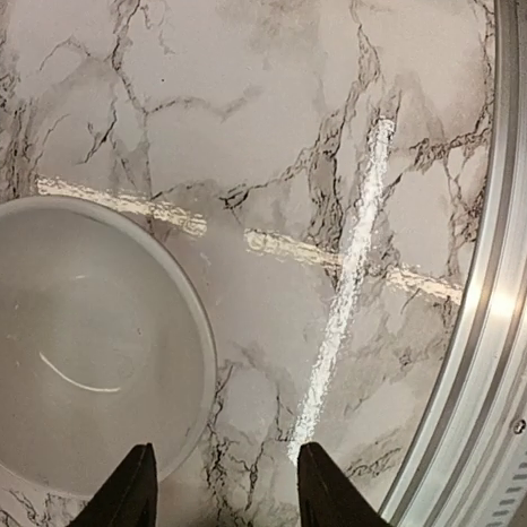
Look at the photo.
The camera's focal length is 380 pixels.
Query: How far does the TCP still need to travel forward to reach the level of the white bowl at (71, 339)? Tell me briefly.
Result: 77 millimeters or so.
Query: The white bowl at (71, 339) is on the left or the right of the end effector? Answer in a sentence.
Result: For the white bowl at (71, 339), it's left.
